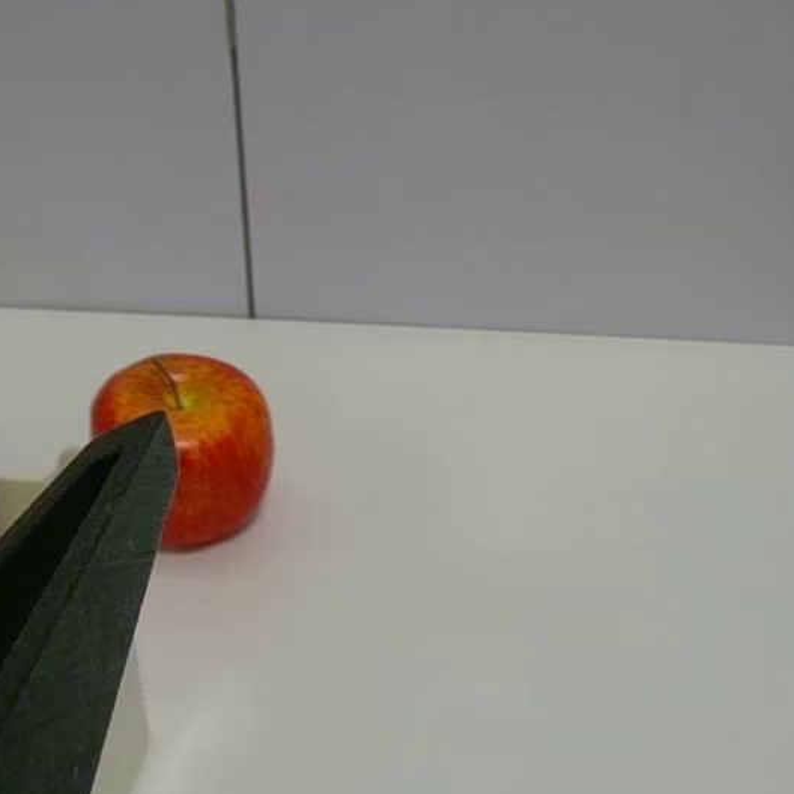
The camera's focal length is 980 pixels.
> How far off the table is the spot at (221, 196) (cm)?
7.4 centimeters
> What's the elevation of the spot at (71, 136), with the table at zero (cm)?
10.3 centimeters
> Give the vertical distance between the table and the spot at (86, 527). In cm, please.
22.7 centimeters
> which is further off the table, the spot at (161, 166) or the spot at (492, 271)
the spot at (161, 166)
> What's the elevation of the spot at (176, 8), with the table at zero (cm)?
17.4 centimeters
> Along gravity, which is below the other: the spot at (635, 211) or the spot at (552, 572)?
the spot at (552, 572)
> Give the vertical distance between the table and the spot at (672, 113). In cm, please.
14.1 centimeters
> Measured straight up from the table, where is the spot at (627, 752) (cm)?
0.0 centimeters
